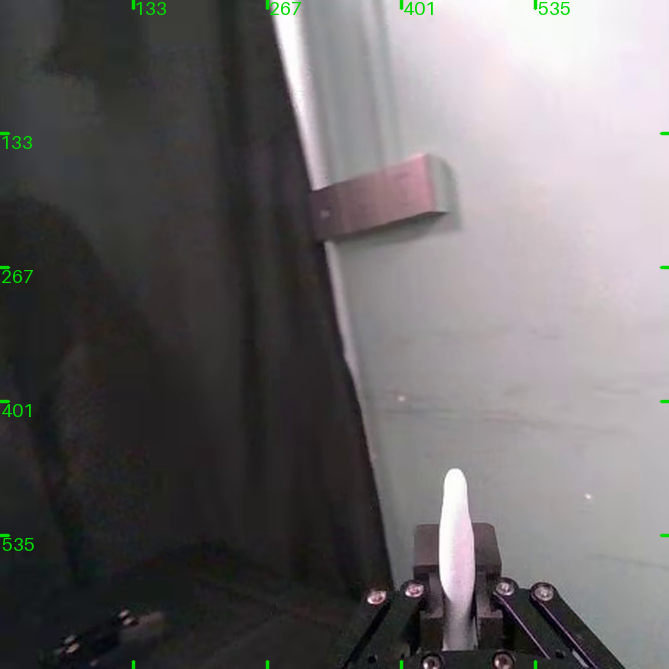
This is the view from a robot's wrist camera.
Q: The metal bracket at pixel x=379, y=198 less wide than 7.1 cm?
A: No
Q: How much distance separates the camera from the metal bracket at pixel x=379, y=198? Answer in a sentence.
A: I'd say 88.9 cm.
